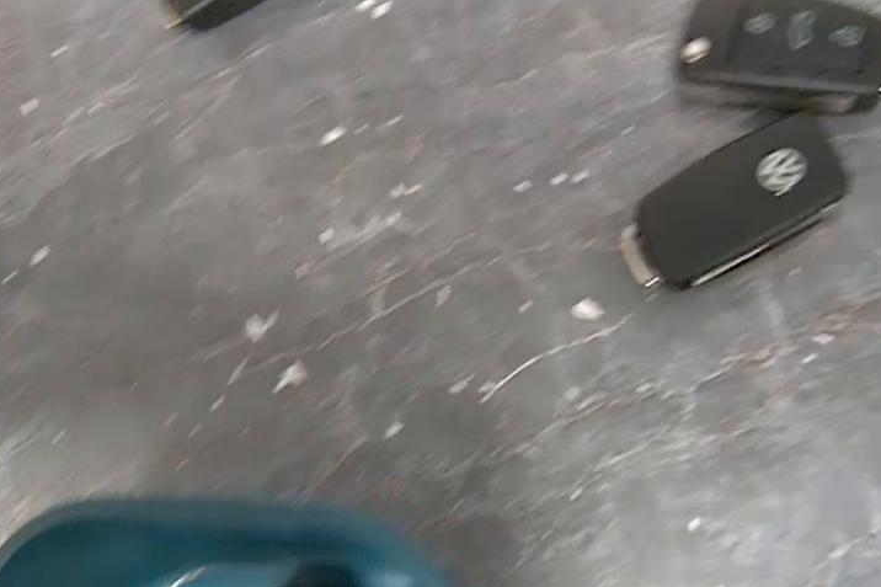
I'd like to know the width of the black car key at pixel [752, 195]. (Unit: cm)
3.4cm
